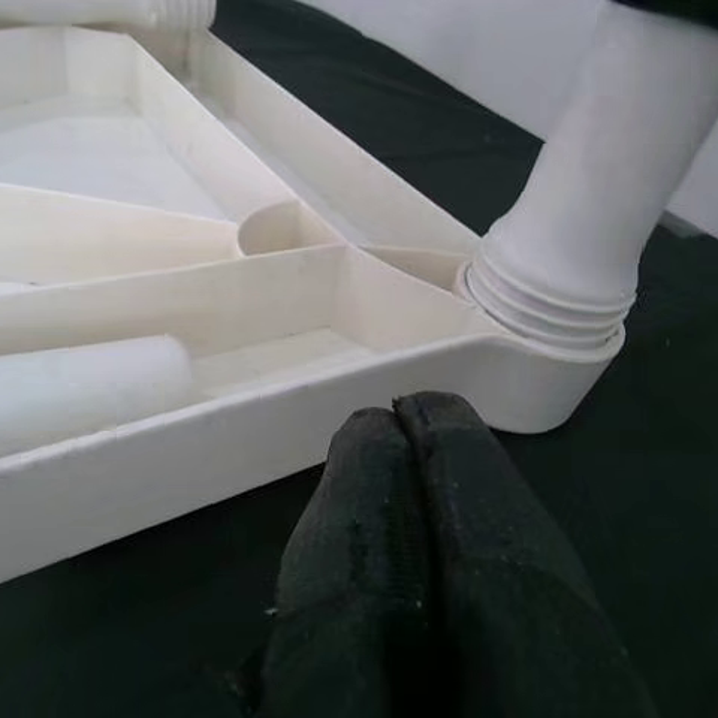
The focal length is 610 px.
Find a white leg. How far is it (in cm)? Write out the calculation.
Pixel: (554, 269)
Edge pixels: (545, 143), (668, 203)
Apparent size = √((668 - 545)² + (203 - 143)²) = 137 px
Real size ≈ 3.9 cm
Distance from the camera = focal length × real size / apparent size = 610 × 3.9 / 137 = 17.4 cm
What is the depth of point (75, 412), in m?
0.144
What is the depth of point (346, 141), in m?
0.287
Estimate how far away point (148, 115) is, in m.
0.313
